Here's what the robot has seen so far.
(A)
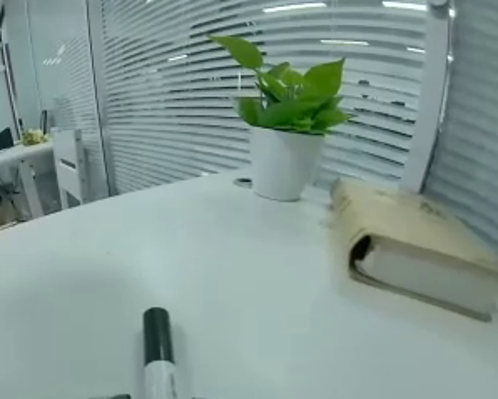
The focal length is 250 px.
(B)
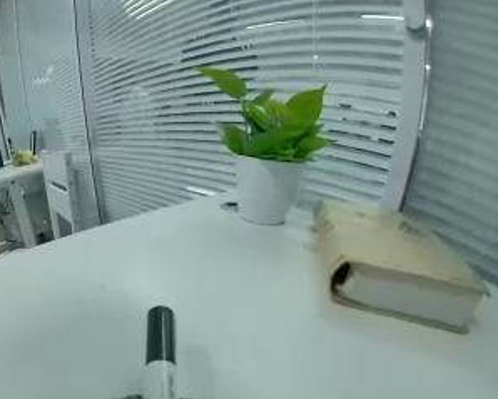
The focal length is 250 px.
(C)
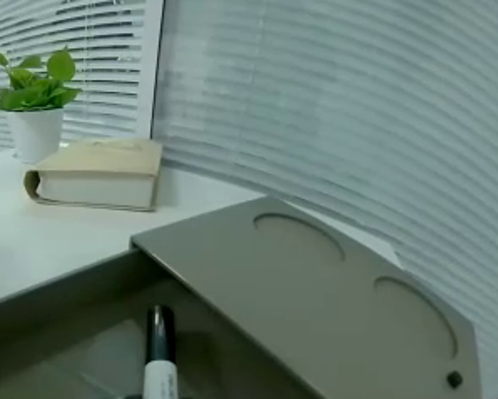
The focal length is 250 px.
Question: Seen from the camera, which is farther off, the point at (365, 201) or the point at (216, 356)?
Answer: The point at (365, 201).

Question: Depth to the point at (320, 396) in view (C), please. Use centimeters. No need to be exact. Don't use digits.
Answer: Nine centimetres.

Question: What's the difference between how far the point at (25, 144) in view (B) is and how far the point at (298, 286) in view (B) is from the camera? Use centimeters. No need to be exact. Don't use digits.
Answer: One hundred twenty-three centimetres.

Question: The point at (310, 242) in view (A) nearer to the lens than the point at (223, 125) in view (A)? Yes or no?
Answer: Yes.

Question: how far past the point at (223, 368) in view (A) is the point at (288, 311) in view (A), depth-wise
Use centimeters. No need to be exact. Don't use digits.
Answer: Five centimetres.

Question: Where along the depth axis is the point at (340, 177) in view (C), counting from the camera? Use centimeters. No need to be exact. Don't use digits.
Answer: Forty-four centimetres.

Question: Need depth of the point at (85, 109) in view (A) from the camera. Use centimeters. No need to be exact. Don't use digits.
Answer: Ninety-eight centimetres.

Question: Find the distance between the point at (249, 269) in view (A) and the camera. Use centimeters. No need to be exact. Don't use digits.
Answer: Twenty-one centimetres.

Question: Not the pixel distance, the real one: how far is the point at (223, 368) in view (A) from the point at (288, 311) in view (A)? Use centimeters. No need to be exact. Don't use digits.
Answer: Seven centimetres.

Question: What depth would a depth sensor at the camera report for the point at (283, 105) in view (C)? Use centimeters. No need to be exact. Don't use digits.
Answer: Forty-three centimetres.

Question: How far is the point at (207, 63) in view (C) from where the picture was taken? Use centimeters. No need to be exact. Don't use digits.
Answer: Forty-three centimetres.

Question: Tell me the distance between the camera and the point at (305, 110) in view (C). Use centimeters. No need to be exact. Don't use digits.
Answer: Forty-two centimetres.

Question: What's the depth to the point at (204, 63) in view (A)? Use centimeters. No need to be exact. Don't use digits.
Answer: Sixty centimetres.

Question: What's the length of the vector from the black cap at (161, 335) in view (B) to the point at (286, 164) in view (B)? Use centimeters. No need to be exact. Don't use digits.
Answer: Twenty-nine centimetres.

